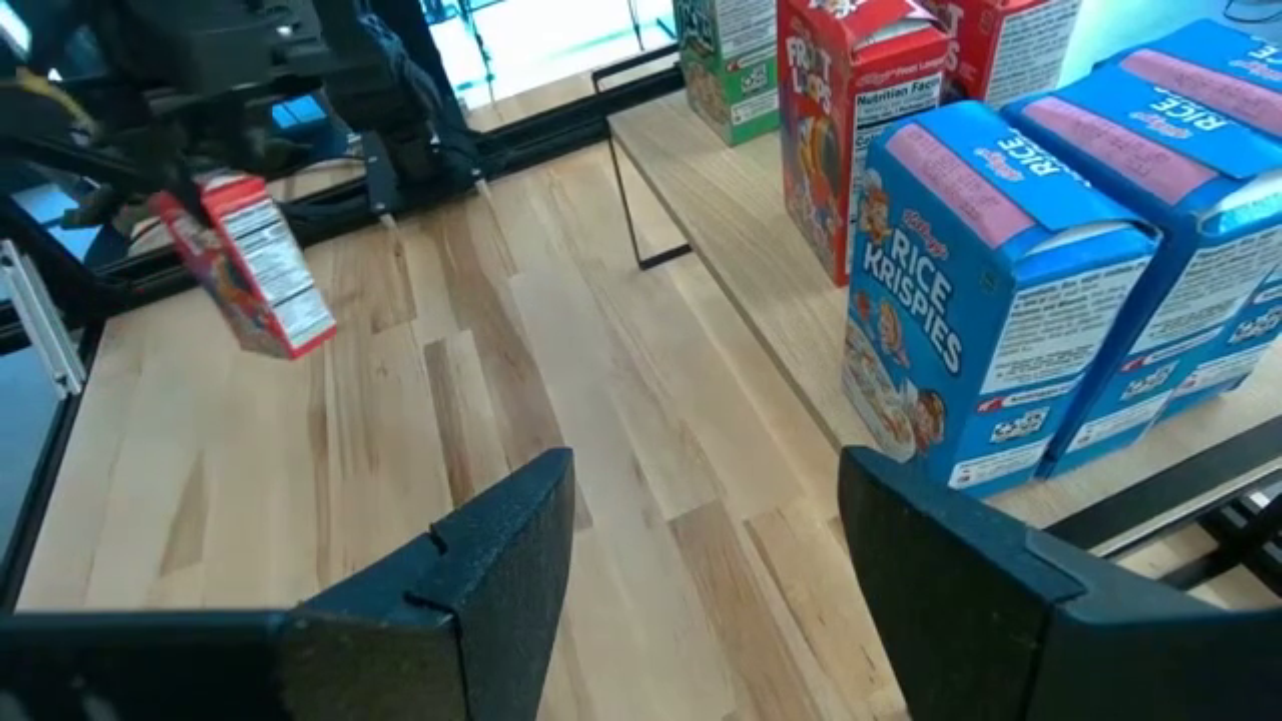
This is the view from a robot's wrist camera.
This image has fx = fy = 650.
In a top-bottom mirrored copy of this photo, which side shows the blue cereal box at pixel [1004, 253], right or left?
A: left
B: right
B
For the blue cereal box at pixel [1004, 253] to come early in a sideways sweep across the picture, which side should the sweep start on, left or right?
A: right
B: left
A
